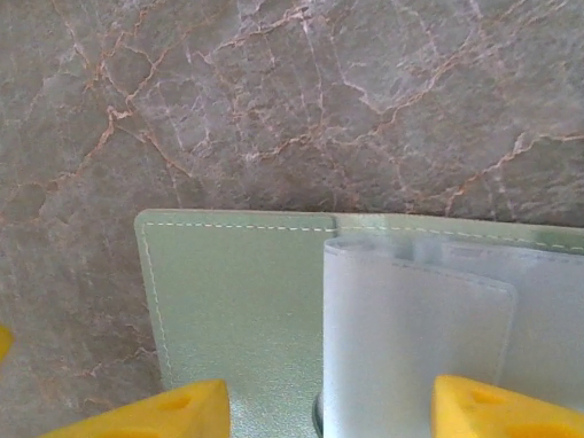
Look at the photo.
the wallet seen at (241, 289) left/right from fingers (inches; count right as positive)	-1
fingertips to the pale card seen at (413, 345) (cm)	2
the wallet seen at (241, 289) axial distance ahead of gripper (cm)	5
